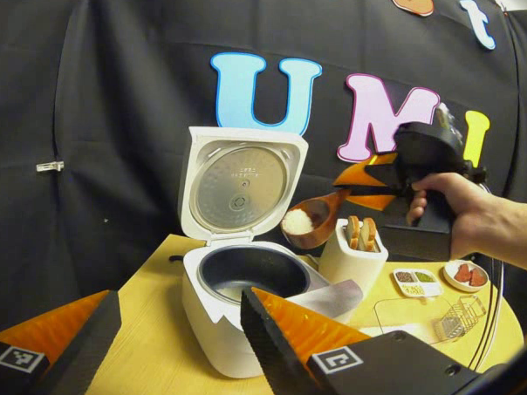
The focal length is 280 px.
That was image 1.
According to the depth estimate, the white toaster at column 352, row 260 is 59 cm from the camera.
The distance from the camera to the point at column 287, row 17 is 68 cm.
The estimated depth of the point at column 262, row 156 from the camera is 50 cm.
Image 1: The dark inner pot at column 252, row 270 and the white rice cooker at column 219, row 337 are 25 cm apart.
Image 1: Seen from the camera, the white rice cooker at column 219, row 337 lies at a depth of 33 cm.
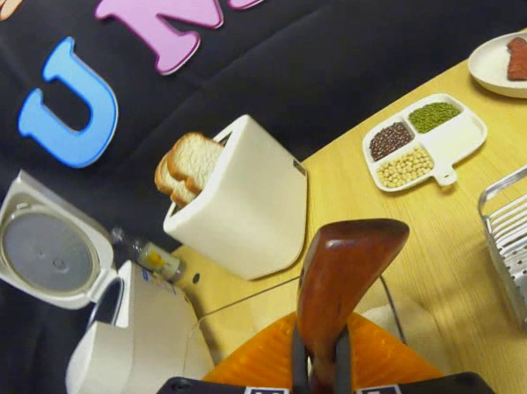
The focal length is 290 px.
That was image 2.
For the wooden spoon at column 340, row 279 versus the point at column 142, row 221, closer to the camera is the wooden spoon at column 340, row 279.
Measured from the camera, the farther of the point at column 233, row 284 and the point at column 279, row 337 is the point at column 233, row 284.
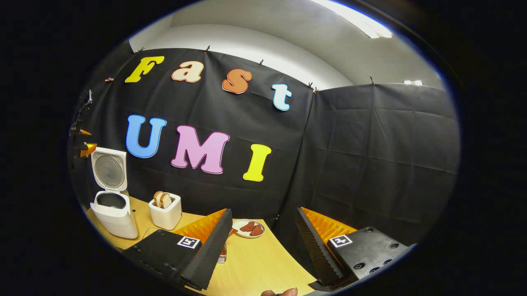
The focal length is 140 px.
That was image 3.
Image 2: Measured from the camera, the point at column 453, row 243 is 21 cm away.
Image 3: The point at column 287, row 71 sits 110 cm from the camera.
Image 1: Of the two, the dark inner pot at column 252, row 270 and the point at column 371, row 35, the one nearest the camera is the dark inner pot at column 252, row 270.
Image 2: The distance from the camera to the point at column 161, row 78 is 54 cm.
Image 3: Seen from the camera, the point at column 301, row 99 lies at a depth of 110 cm.
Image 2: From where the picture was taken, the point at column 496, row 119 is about 24 cm away.
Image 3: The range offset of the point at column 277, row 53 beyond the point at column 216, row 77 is 40 cm.
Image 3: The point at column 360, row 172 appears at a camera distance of 66 cm.
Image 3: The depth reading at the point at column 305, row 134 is 109 cm.
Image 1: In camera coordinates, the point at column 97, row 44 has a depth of 64 cm.
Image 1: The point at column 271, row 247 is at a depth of 59 cm.
